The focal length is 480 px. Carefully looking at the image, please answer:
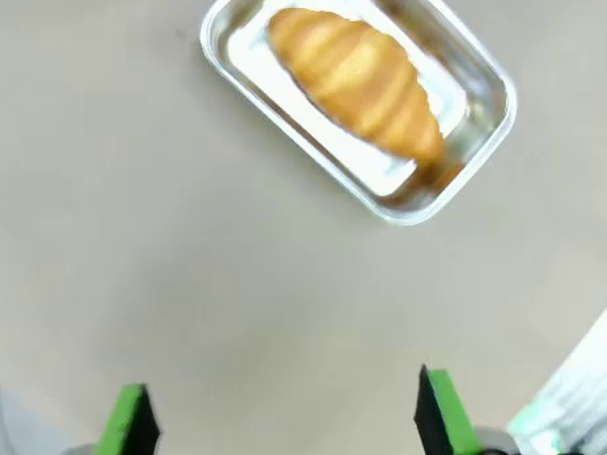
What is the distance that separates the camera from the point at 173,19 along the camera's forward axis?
12.29 inches

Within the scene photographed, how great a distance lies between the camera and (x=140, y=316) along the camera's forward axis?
13.65 inches

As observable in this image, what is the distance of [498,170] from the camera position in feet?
1.171

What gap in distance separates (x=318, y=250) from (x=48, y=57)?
0.811 ft

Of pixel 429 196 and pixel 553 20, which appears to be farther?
pixel 553 20

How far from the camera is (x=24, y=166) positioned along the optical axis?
318mm

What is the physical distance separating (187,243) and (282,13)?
0.173 m

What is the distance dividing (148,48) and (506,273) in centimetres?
32.6

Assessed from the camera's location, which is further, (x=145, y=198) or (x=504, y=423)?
(x=504, y=423)

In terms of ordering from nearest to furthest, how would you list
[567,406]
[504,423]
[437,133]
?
[437,133]
[504,423]
[567,406]

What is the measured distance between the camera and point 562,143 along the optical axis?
35.9cm

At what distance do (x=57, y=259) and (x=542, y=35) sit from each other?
424 millimetres

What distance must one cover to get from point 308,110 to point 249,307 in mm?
149

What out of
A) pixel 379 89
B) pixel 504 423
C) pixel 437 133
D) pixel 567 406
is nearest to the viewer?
pixel 379 89

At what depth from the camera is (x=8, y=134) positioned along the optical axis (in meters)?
0.313

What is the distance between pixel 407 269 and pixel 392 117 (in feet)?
0.389

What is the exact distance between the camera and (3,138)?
313 mm

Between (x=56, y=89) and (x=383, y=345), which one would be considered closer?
(x=56, y=89)

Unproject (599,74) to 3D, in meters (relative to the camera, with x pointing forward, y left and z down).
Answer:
(0.353, -0.259, -0.135)

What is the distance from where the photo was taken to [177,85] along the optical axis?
321mm

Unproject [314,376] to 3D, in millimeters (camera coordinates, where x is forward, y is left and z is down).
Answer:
(368, -9, 117)

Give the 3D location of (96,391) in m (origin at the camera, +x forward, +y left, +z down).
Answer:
(0.354, 0.169, 0.134)

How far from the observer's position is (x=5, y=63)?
303mm
